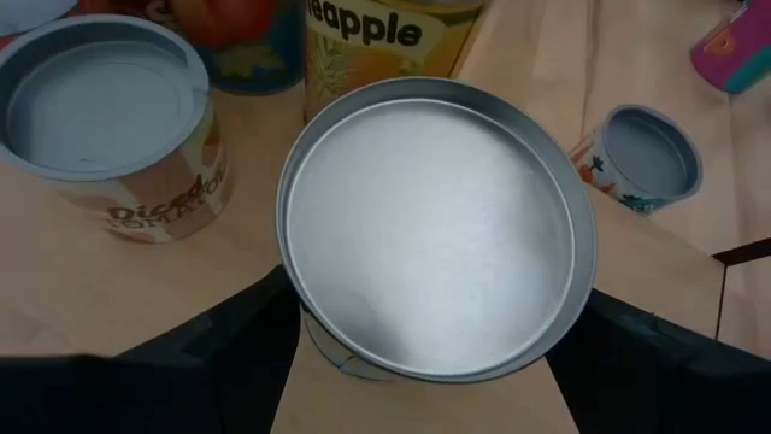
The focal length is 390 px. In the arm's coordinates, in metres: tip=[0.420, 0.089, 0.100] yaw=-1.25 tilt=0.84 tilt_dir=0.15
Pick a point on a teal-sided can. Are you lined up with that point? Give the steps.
Teal-sided can: at (242, 31)
Going straight down, the gripper lands at: (424, 289)
Offset right in the image ~ -0.070 m
Offset up in the image ~ 0.111 m
Image right, in the arm's axes = (cos(yaw), sin(yaw)) = (cos(-1.25), sin(-1.25)) = (0.315, -0.949)
Image up, in the arm's axes = (-sin(yaw), cos(yaw)) = (0.949, 0.315)
Move = offset right * image right + offset up * image up = -0.070 * (0.315, -0.949) + 0.111 * (0.949, 0.315) = (0.083, 0.101) m
New position = tip + move = (0.420, 0.089) + (0.083, 0.101) = (0.503, 0.190) m
Length of the move = sqrt(0.083**2 + 0.101**2) = 0.131 m
Lined up (within 0.02 m)? 0.131 >= 0.02, so no
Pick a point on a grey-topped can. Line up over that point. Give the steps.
Grey-topped can: at (635, 158)
Going straight down, the gripper lands at: (424, 289)
Offset right in the image ~ 0.147 m
Offset up in the image ~ 0.102 m
Image right, in the arm's axes = (cos(yaw), sin(yaw)) = (cos(-1.25), sin(-1.25)) = (0.315, -0.949)
Image up, in the arm's axes = (-sin(yaw), cos(yaw)) = (0.949, 0.315)
Move = offset right * image right + offset up * image up = 0.147 * (0.315, -0.949) + 0.102 * (0.949, 0.315) = (0.143, -0.107) m
New position = tip + move = (0.420, 0.089) + (0.143, -0.107) = (0.563, -0.018) m
Length of the move = sqrt(0.143**2 + (-0.107)**2) = 0.179 m
Already lined up (within 0.02 m)? 0.179 >= 0.02, so no
